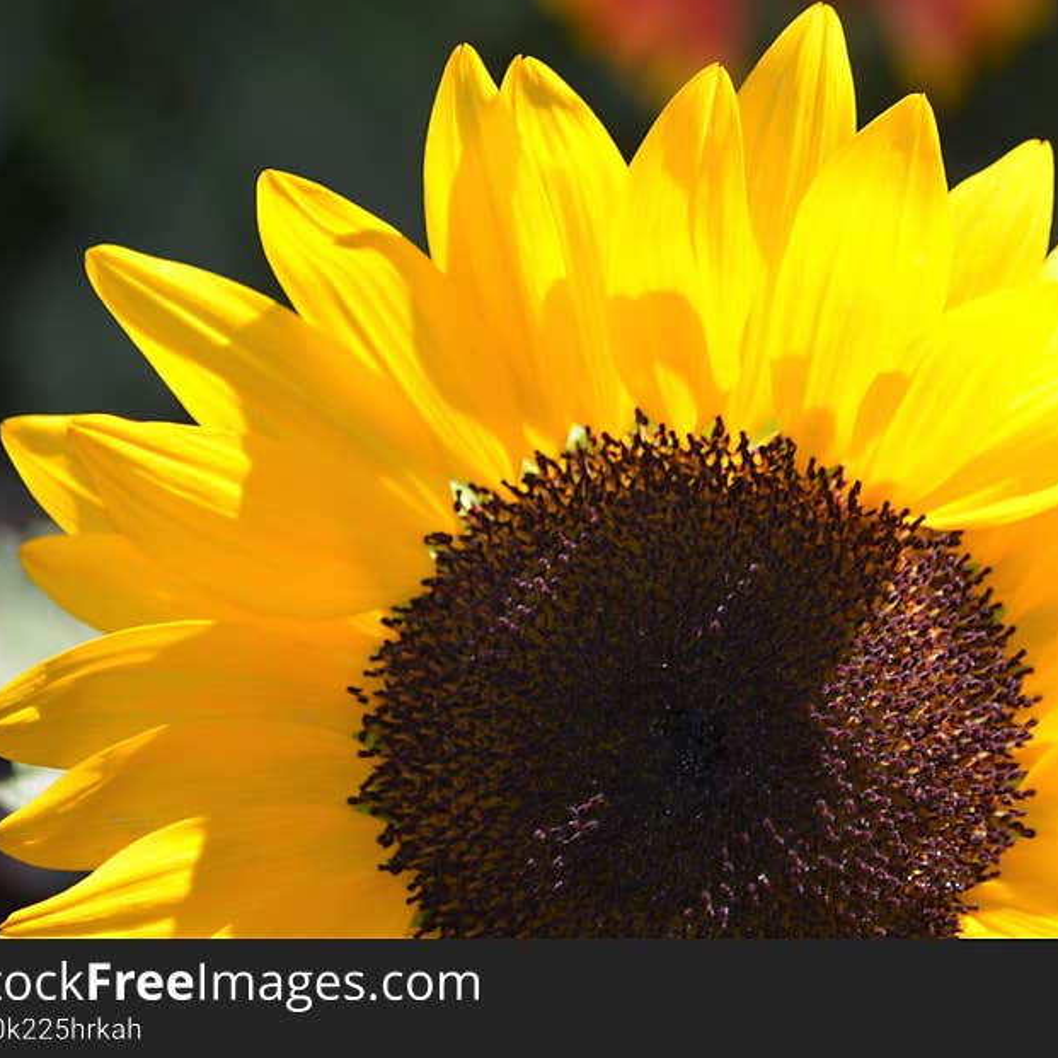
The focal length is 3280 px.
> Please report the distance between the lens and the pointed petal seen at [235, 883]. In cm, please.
33.6 cm
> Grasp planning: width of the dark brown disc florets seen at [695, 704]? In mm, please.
67 mm
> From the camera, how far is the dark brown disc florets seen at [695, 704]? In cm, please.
33.0 cm
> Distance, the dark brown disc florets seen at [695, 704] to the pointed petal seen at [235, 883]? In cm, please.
5.1 cm
